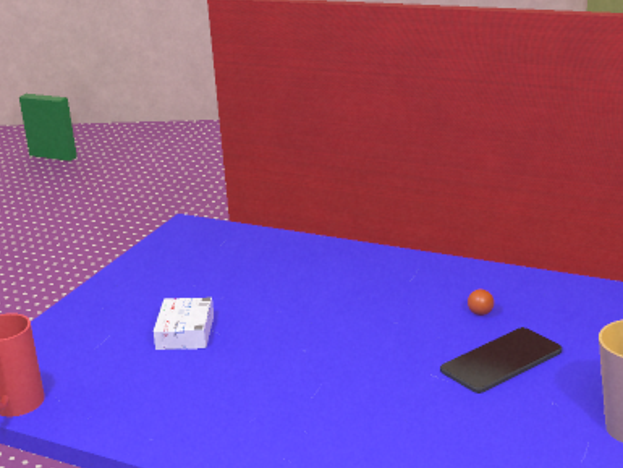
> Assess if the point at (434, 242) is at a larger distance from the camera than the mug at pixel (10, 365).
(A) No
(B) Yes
(B)
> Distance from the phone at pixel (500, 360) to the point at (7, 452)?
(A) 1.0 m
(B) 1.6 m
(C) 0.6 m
(B)
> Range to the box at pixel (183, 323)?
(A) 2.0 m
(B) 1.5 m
(B)
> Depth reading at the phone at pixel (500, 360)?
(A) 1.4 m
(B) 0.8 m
(A)
